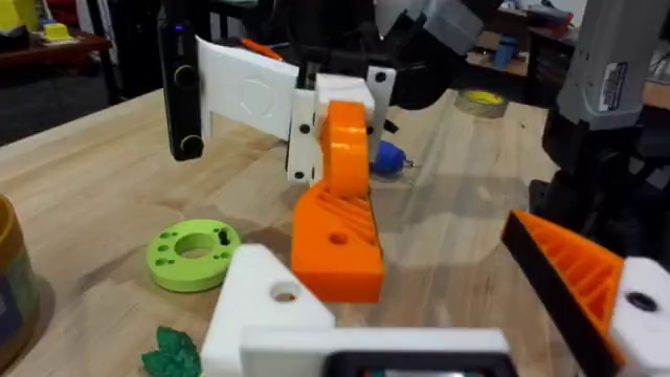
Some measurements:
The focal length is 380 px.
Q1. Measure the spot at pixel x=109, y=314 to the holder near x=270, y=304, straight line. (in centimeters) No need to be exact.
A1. Approximately 27 cm.

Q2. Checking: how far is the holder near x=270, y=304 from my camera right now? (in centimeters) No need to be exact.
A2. Approximately 13 cm.

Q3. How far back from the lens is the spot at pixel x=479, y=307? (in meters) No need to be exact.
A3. Approximately 0.36 m.

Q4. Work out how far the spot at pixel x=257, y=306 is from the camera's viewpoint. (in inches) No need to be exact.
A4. Approximately 5 in.

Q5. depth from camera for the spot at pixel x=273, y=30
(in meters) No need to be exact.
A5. Approximately 1.69 m.

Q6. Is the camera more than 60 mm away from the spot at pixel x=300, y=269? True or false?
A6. True.

